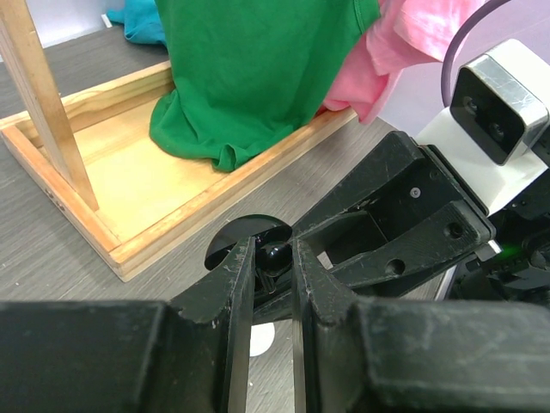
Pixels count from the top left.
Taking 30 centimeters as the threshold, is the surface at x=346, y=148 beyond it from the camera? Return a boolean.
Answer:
true
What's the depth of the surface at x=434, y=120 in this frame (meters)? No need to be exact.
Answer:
Roughly 0.19 meters from the viewpoint.
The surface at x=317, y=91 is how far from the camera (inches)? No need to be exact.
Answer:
It's about 17 inches away.
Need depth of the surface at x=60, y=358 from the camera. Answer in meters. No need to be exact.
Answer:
The depth is 0.03 meters.
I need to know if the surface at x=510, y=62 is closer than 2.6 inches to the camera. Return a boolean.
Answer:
false
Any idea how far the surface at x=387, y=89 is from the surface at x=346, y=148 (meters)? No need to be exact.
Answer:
About 0.15 meters apart.
